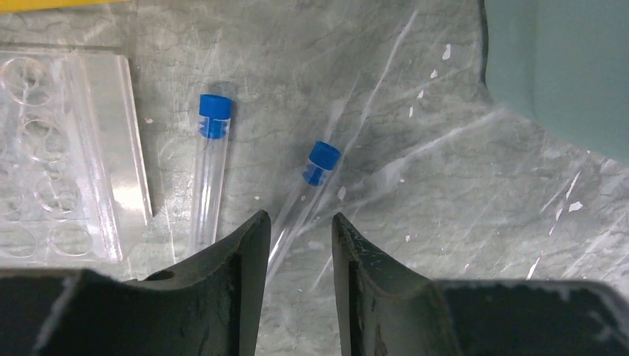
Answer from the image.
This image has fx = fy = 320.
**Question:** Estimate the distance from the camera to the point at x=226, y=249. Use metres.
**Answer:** 0.097

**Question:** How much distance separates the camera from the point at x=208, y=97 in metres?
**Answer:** 0.129

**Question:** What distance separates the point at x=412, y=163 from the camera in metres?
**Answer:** 0.164

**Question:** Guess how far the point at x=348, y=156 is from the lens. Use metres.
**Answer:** 0.158

